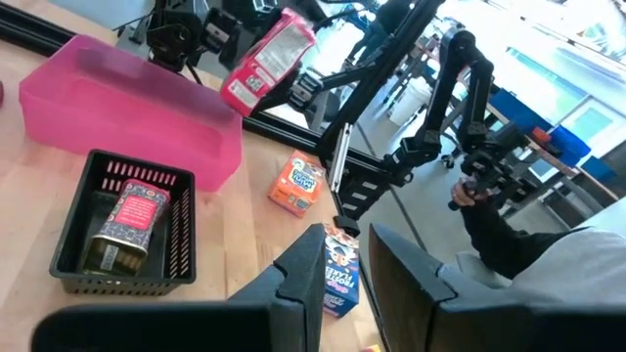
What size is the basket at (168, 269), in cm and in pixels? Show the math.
Real size ≈ 14.5 cm
Edges: (121, 294), (127, 158)
Apparent size = √((127 - 121)² + (294 - 158)²) = 136 px
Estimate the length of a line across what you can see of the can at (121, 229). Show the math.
Real size ≈ 3.9 cm
Edges: (105, 223), (148, 240)
Apparent size = √((148 - 105)² + (240 - 223)²) = 46 px
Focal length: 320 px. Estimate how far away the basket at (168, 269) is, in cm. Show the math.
Distance from the camera = focal length × real size / apparent size = 320 × 14.5 / 136 = 34.1 cm
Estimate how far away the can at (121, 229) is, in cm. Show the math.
Distance from the camera = focal length × real size / apparent size = 320 × 3.9 / 46 = 27.1 cm
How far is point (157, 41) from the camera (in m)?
0.47
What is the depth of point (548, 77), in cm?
410.0
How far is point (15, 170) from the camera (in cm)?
32.9
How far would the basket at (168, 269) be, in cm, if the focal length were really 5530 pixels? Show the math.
Distance from the camera = focal length × real size / apparent size = 5530 × 14.5 / 136 = 589.6 cm
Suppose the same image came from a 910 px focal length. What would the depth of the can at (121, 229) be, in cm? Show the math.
Distance from the camera = focal length × real size / apparent size = 910 × 3.9 / 46 = 77.2 cm
